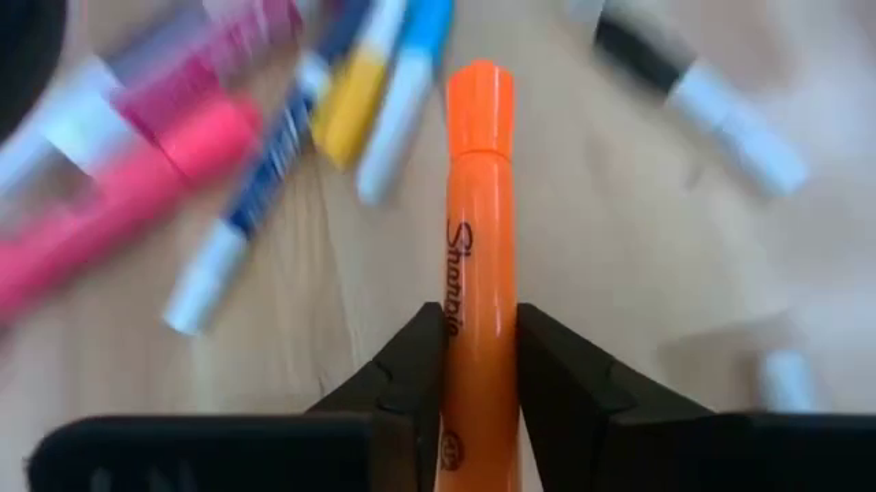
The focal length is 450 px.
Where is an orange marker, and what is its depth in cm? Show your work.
Location: (479, 412)
Endpoints: (446, 276), (513, 276)
Apparent span = 513 - 446 = 67 px
True span ≈ 1.4 cm
Depth = focal length * true span / apparent span = 450 * 1.4 / 67 = 9.4 cm
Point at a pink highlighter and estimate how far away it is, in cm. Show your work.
Location: (138, 190)
Endpoints: (99, 172), (141, 233)
Apparent span = sqrt((141 - 99)^2 + (233 - 172)^2) = 74 px
True span ≈ 2.1 cm
Depth = focal length * true span / apparent span = 450 * 2.1 / 74 = 12.8 cm
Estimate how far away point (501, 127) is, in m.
0.103
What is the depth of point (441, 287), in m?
0.133
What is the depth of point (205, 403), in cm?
12.1
